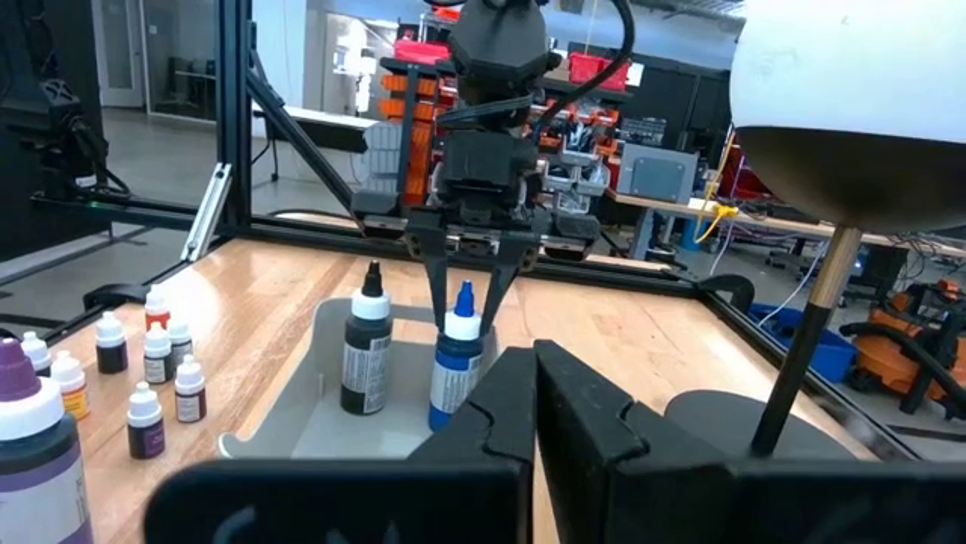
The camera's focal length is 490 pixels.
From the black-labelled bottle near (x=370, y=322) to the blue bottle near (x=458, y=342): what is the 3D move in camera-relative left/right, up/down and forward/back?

right: 6.3 cm, down: 1.3 cm, back: 0.8 cm

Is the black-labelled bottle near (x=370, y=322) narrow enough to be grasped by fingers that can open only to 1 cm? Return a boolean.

false

